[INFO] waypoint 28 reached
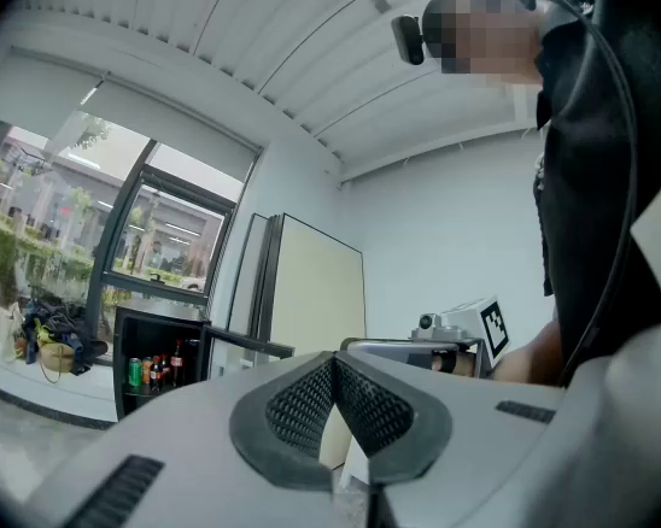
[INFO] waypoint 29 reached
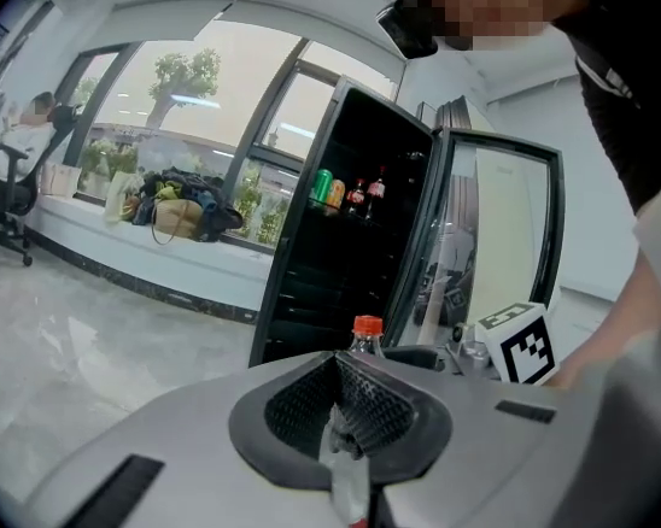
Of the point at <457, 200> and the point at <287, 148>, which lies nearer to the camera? The point at <457, 200>
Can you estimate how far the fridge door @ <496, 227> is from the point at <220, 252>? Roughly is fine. 116 cm
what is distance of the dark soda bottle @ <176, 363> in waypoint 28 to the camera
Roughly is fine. 63 cm
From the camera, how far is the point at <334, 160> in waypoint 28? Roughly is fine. 200 cm
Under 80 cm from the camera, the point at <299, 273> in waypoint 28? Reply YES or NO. NO
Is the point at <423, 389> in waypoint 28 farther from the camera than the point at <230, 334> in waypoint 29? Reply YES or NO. NO
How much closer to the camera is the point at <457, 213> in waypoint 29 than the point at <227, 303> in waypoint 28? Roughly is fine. 72 cm
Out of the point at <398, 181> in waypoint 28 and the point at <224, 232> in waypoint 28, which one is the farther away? The point at <398, 181> in waypoint 28
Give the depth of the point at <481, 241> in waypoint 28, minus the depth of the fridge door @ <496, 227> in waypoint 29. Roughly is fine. 64 cm
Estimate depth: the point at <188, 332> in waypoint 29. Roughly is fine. 70 cm
